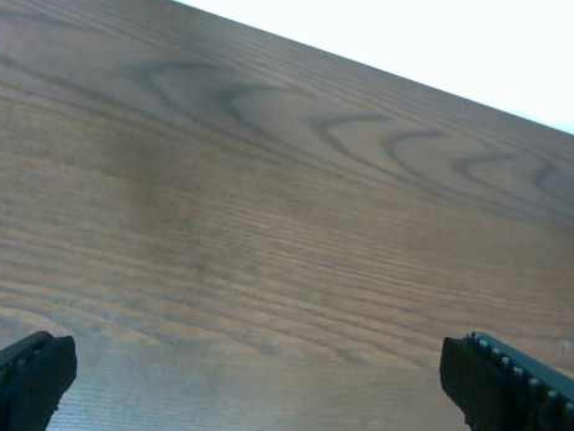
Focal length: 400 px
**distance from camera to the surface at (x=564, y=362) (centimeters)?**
It's roughly 51 cm from the lens.

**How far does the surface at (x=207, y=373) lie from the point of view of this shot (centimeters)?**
The depth is 35 cm.

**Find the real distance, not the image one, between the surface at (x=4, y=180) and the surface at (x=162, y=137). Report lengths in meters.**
Just about 0.14 m.

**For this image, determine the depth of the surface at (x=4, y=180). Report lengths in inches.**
About 13 in.

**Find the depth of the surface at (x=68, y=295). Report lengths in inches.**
13 in, roughly.

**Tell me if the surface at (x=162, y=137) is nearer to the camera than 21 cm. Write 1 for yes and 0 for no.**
0

